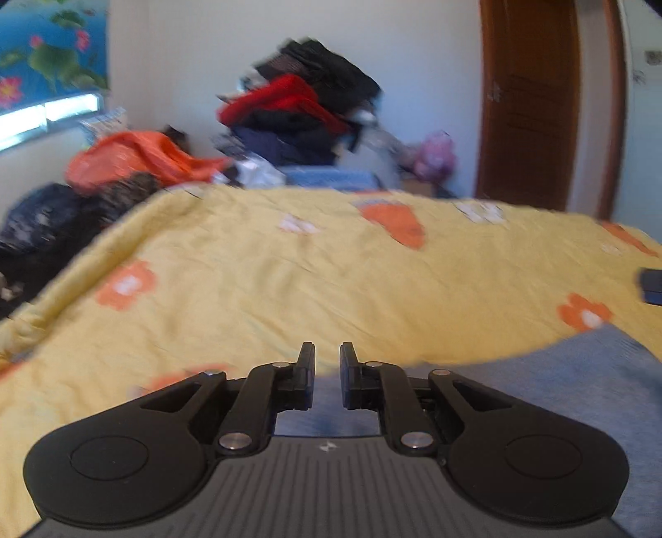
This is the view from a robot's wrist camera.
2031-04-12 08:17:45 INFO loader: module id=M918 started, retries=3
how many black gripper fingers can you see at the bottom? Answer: there are two gripper fingers.
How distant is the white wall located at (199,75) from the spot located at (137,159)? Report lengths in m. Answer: 1.93
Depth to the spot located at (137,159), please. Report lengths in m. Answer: 0.65
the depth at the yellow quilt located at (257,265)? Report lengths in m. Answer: 0.38
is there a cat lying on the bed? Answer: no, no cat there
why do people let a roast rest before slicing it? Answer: resting helps the meat hold on to its juices when you cut it.
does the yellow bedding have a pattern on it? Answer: yes, it has flower and leaf-like shapes on it.
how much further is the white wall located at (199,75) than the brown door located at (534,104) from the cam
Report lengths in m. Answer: 0.30
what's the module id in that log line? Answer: it's M918
